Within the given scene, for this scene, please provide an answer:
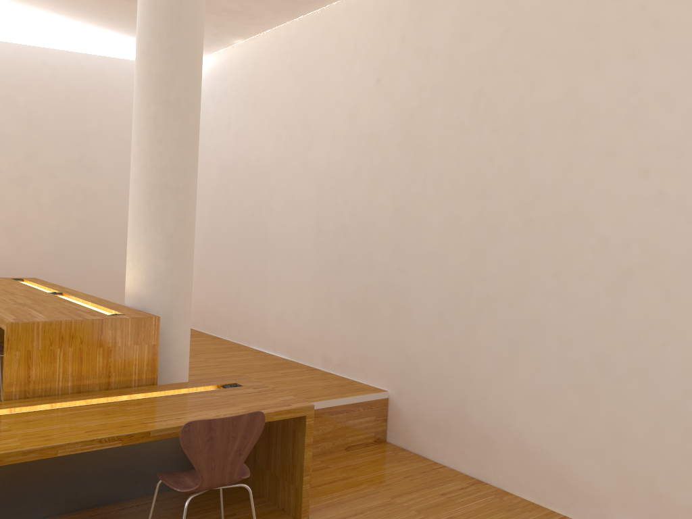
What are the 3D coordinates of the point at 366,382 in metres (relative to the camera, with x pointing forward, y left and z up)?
(4.67, -0.16, -0.96)

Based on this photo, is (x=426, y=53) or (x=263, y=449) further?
(x=426, y=53)

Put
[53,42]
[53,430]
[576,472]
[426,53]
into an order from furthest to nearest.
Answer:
1. [53,42]
2. [426,53]
3. [576,472]
4. [53,430]

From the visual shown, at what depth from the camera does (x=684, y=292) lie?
287 cm

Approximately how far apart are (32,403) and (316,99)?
3443 mm

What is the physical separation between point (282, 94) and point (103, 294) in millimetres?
3050

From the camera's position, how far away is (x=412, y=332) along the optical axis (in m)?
4.29

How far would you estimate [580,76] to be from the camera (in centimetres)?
333

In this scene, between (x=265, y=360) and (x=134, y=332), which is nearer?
(x=134, y=332)

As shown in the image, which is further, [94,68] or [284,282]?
[94,68]

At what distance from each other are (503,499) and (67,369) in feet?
8.29

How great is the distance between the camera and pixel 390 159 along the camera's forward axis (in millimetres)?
4519

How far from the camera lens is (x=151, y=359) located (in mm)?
3335

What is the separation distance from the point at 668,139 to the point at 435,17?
1926 millimetres

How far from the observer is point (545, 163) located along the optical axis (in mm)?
3488

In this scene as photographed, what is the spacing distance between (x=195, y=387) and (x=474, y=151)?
7.42 ft

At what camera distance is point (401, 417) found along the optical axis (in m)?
4.36

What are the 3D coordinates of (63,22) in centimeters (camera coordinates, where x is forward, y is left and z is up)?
(619, 292, 245)

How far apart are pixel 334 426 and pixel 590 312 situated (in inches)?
74.2

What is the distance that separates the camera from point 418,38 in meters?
4.33

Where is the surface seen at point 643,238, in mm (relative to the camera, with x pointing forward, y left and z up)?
(3037, -1505, 108)

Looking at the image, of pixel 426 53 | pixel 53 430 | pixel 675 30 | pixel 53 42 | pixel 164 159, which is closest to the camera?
pixel 53 430

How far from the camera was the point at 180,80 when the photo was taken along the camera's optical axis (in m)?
3.81
